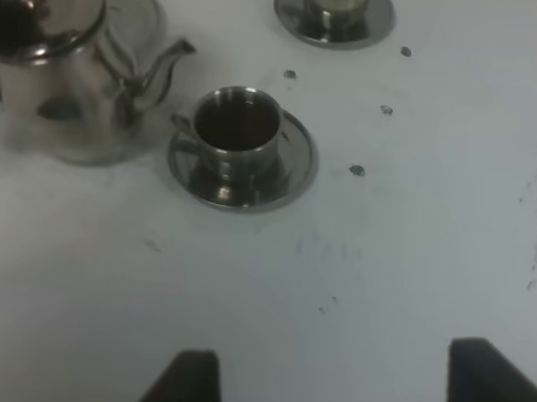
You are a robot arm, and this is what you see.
- fingertip-to-spout near <152, 88> distance: 39.7cm
- remaining stroke from the gripper tips to the stainless steel teapot near <78, 88>: 31.3cm
- the stainless steel teapot near <78, 88> side-to-side offset from the jaws: 12.9cm left
